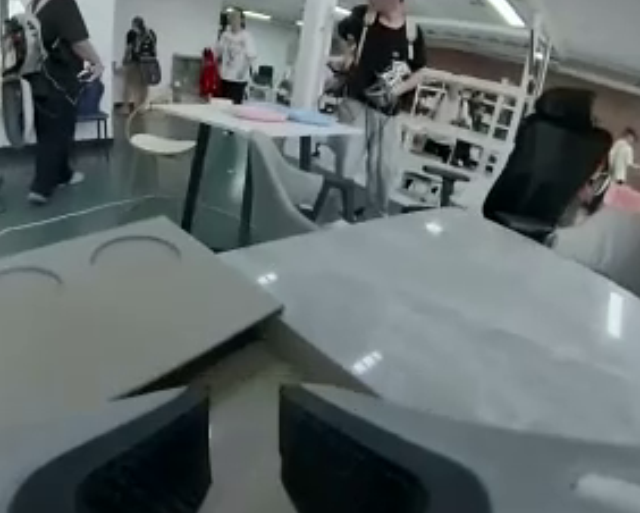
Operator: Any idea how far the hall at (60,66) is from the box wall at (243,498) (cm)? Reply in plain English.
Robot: It's about 228.9 centimetres.
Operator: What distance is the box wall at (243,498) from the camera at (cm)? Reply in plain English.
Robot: It's roughly 17.4 centimetres from the lens.
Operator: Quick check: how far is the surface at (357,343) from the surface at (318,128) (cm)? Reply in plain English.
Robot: Just about 121.6 centimetres.
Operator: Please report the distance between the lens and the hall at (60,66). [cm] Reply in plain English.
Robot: Approximately 144.0 centimetres.
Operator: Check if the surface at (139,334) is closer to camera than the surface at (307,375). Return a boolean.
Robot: True
